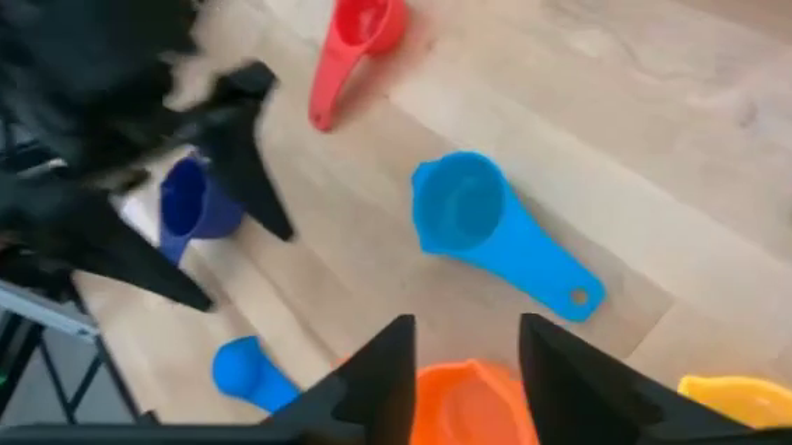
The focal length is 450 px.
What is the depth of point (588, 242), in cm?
27.5
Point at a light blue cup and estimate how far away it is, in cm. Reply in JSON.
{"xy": [490, 244], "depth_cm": 27.0}
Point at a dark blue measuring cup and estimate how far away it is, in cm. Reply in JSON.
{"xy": [200, 214], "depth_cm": 39.8}
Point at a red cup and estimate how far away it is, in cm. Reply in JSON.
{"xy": [368, 23], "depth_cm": 35.8}
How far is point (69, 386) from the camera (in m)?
2.288
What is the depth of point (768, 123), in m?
0.235
